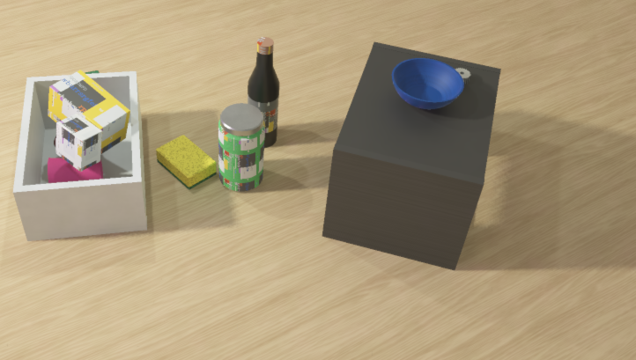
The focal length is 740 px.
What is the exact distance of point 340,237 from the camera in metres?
1.299

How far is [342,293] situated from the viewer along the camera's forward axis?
4.024 feet

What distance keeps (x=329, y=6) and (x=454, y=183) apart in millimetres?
847

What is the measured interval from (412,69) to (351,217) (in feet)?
0.914

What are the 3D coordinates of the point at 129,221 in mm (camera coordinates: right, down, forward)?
(-324, 71, 1263)

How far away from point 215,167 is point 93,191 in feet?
0.841

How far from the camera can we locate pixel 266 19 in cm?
178.2

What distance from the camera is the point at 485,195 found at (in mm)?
1416

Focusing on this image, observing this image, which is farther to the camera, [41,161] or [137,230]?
[41,161]

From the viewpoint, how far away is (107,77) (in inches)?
54.70

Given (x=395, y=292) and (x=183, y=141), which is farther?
(x=183, y=141)

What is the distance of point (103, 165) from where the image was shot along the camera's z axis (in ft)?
4.544

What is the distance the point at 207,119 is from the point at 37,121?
0.329m

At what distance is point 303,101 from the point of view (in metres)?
1.572

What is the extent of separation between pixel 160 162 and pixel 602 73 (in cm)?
103.7

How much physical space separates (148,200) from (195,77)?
371mm

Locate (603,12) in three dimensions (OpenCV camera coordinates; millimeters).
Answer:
(738, -432, 1926)

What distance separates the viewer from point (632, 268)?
1318 mm

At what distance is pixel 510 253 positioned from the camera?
1.318 m

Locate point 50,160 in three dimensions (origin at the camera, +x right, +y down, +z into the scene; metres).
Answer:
(-0.471, -0.034, 1.293)
